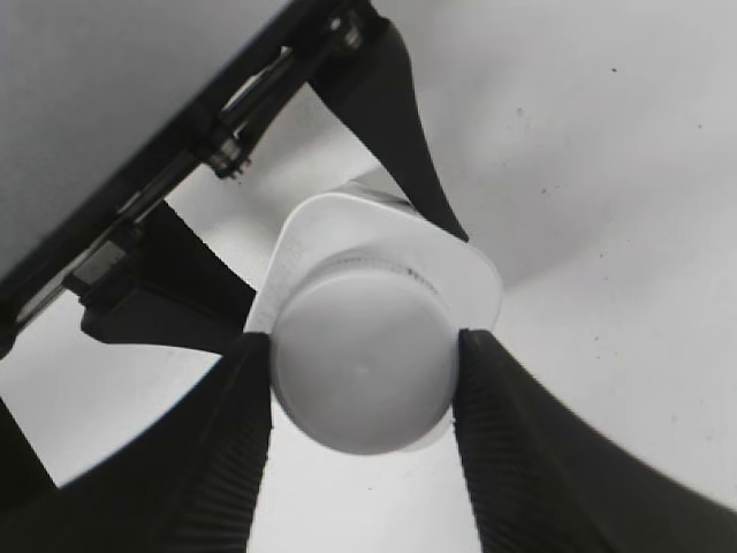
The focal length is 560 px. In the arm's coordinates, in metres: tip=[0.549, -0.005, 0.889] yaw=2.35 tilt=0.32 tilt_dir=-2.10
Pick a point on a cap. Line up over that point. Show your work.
Cap: pixel (362, 368)
Going straight down, the gripper lands at: (365, 374)
Gap right in the picture: about 0.000 m
Gap up in the picture: about 0.003 m
Picture right, in the arm's axes = (cos(yaw), sin(yaw)) = (cos(2.35), sin(2.35)) = (-0.703, 0.711)
Picture up, in the arm's axes = (-sin(yaw), cos(yaw)) = (-0.711, -0.703)
Move = gap right * picture right + gap up * picture up = 0.000 * (-0.703, 0.711) + 0.003 * (-0.711, -0.703) = (-0.002, -0.002) m
Goal = tip + move = (0.549, -0.005) + (-0.002, -0.002) = (0.547, -0.007) m
Distance to move = sqrt((-0.002)^2 + (-0.002)^2) = 0.003 m
Lined up before moving (within 0.02 m)? 0.003 < 0.02, so yes
